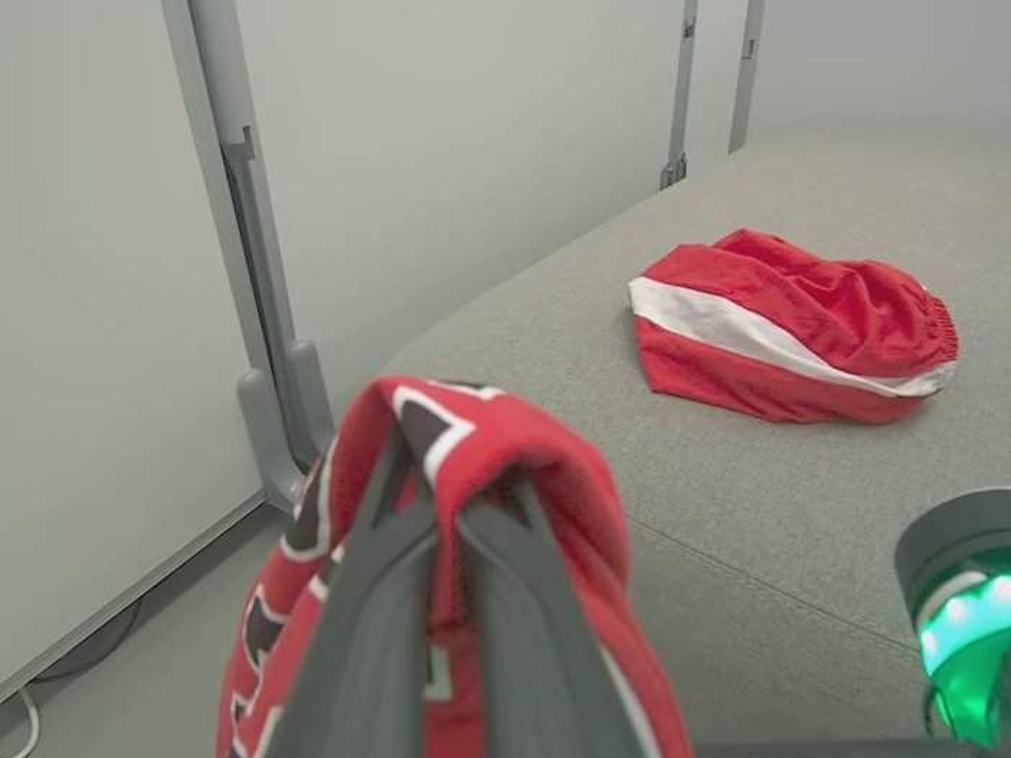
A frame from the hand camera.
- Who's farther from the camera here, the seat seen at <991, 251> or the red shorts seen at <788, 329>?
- the seat
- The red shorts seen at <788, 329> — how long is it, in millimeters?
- 226 mm
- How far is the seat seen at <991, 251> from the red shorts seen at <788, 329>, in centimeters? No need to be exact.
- 37 cm
